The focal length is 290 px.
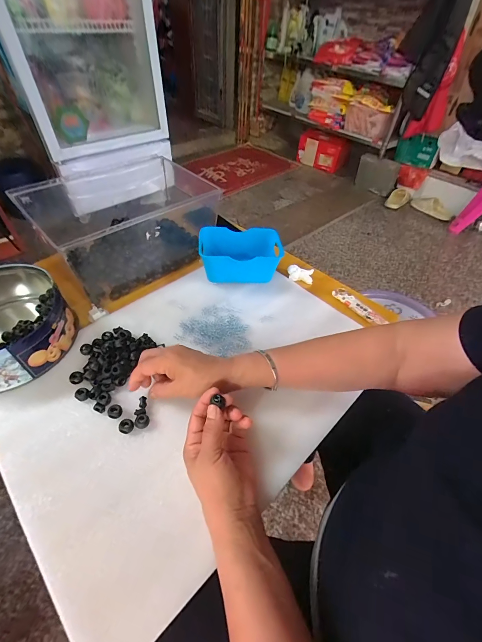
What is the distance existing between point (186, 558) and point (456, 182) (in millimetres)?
2256

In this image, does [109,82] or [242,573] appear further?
[109,82]

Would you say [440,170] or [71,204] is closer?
[71,204]

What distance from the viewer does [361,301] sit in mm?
557

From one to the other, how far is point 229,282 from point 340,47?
1688 millimetres

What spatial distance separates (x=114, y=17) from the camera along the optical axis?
4.032 ft

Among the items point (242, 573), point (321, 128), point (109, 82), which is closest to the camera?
point (242, 573)

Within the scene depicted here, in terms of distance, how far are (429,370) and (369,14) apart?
6.665ft

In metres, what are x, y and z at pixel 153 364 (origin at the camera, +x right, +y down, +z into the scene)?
(-0.109, 0.054, 0.360)

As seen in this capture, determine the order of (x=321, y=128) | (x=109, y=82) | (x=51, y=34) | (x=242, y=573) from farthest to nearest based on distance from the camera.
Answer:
(x=321, y=128)
(x=109, y=82)
(x=51, y=34)
(x=242, y=573)

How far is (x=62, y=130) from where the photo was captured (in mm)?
1261

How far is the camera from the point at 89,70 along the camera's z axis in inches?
50.77

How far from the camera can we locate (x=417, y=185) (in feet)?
6.14

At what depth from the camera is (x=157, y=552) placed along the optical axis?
0.29 m

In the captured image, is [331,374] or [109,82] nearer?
[331,374]

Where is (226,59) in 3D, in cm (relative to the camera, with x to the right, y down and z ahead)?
(-10.7, -193.0, 214.5)

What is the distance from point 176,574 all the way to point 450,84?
7.720ft

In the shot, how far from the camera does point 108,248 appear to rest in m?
0.58

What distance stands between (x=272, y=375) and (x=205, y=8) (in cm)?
272.4

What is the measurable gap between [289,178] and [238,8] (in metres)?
1.25

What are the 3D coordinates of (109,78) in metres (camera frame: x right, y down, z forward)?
(-0.620, -1.143, 1.368)

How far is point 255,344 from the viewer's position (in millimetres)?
471

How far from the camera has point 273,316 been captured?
51.8 centimetres
